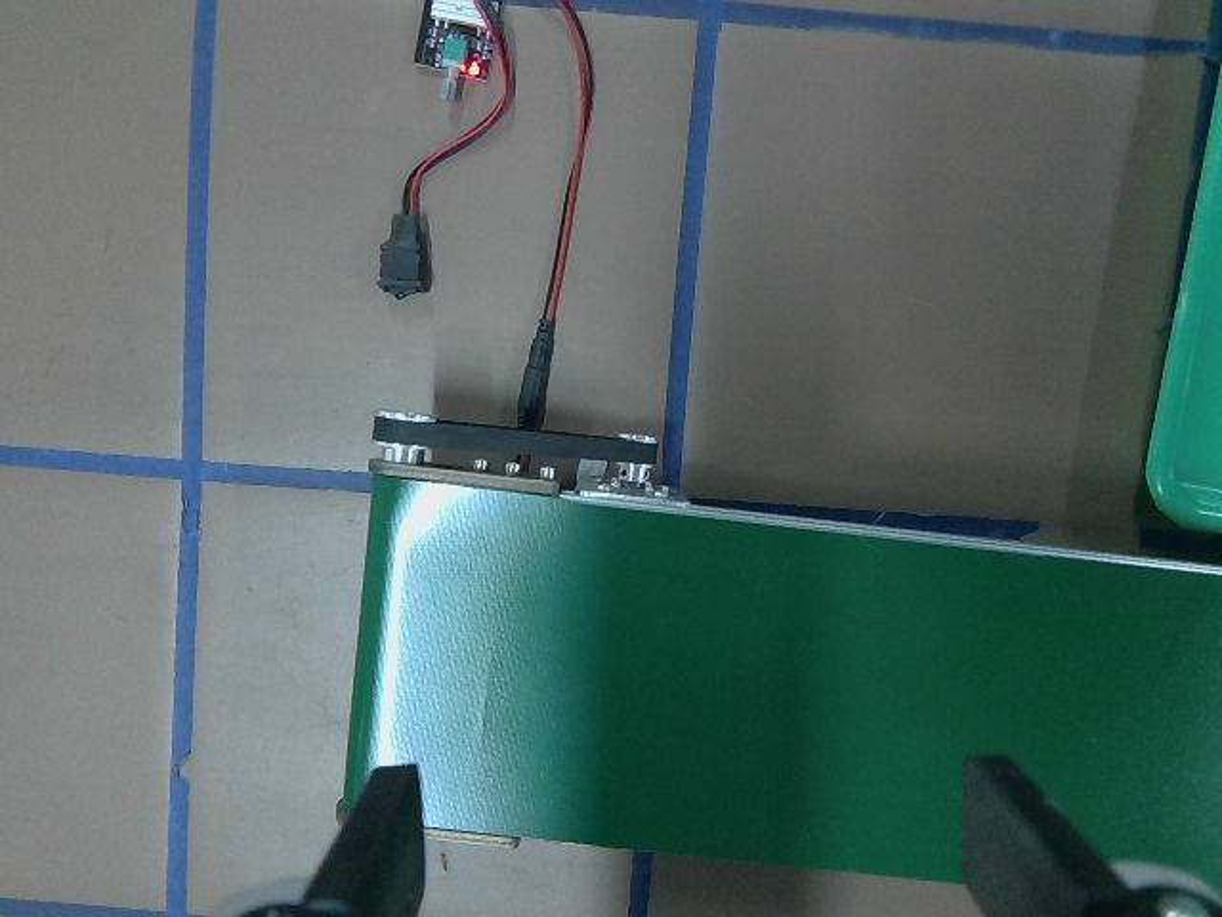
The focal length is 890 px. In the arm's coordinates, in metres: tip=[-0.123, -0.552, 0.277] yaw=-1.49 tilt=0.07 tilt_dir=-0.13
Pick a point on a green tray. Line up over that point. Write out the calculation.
Green tray: at (1186, 447)
Spot straight below the gripper: (643, 575)
Error right in the image: about 0.269 m
Error up in the image: about 0.044 m
Image right, in the arm's axes = (cos(yaw), sin(yaw)) = (cos(-1.49), sin(-1.49)) = (0.081, -0.997)
Image up, in the arm's axes = (-sin(yaw), cos(yaw)) = (0.997, 0.081)
Move = error right * image right + error up * image up = 0.269 * (0.081, -0.997) + 0.044 * (0.997, 0.081) = (0.066, -0.265) m
Goal = tip + move = (-0.123, -0.552) + (0.066, -0.265) = (-0.057, -0.817) m
Distance to move = sqrt(0.066^2 + (-0.265)^2) = 0.273 m
Lined up before the move (within 0.02 m)? 0.273 >= 0.02, so no
